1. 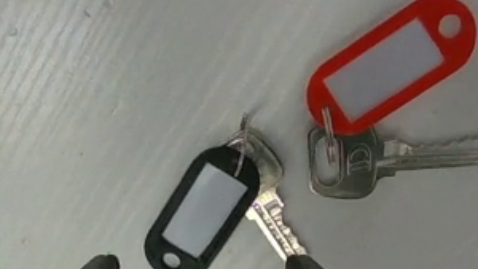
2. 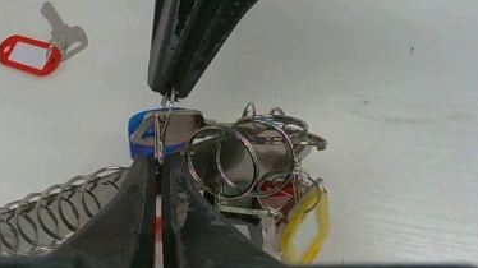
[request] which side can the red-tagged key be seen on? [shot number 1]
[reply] Right.
